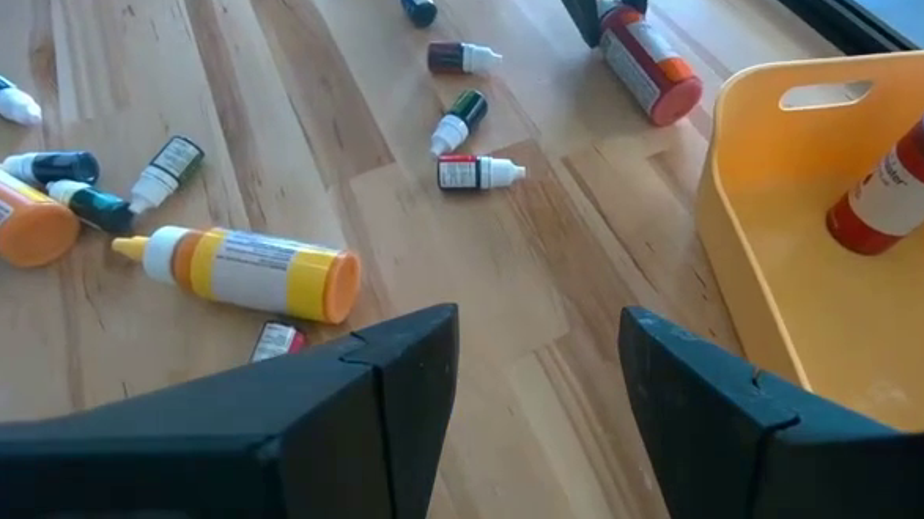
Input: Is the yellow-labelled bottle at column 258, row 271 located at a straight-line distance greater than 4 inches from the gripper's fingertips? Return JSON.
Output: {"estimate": true}
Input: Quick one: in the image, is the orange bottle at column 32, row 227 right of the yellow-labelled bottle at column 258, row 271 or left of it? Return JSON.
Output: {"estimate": "left"}
